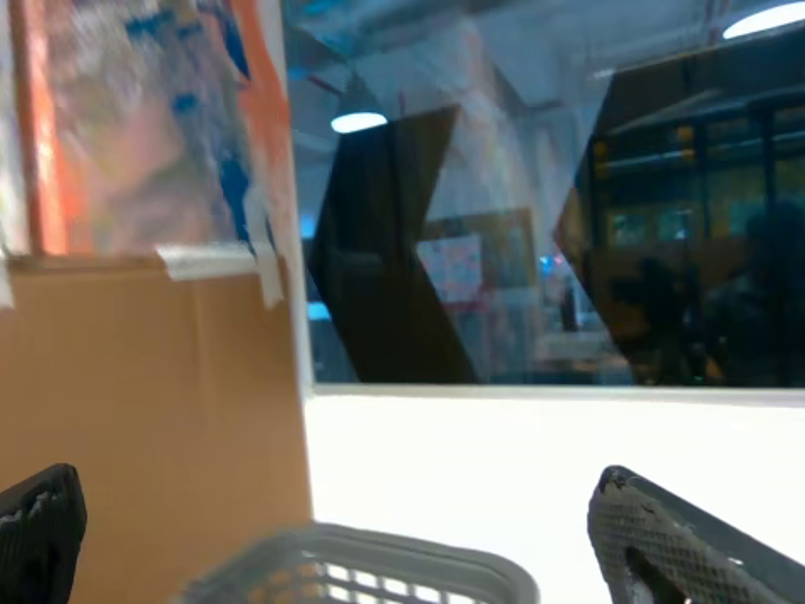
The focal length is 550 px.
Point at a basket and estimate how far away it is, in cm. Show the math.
Position in the image: (326, 562)
Endpoints: (227, 564), (515, 564)
Apparent size = 515 - 227 = 288 px
Actual size ≈ 28.8 cm
Distance = focal length · actual size / apparent size = 550 · 28.8 / 288 = 55.0 cm
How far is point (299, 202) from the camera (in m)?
0.947
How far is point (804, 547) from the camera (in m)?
0.606
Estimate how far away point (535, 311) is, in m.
0.772
